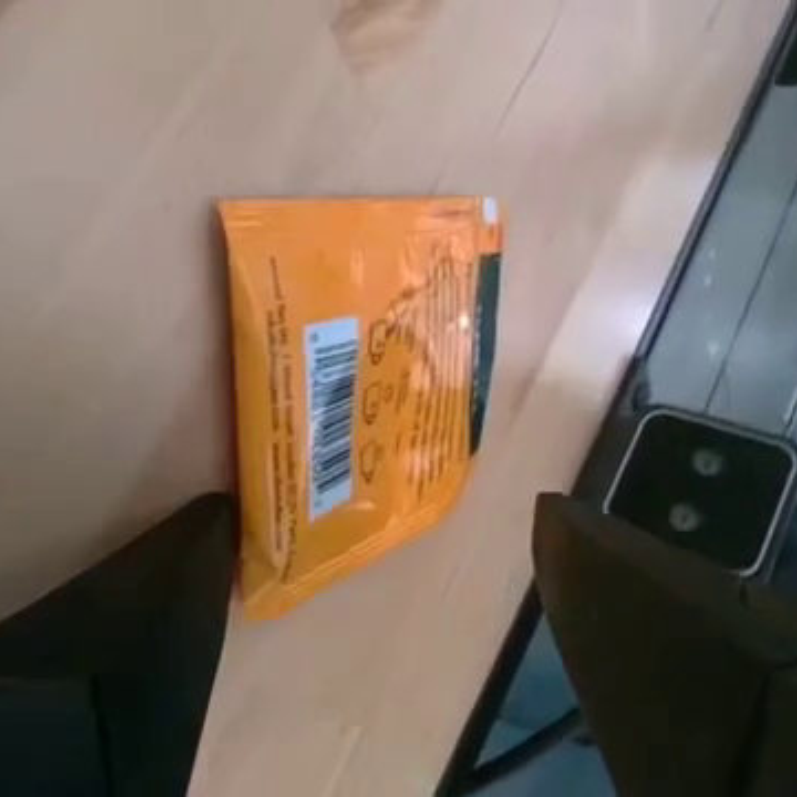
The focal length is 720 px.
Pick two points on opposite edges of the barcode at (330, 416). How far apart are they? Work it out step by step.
Physical size ≈ 2.9 cm
Edge pixels: (330, 322), (330, 508)
Size in the image = 508 - 322 = 186 px
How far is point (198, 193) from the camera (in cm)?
8.3
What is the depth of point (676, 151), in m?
0.188
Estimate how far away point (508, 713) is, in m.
0.199
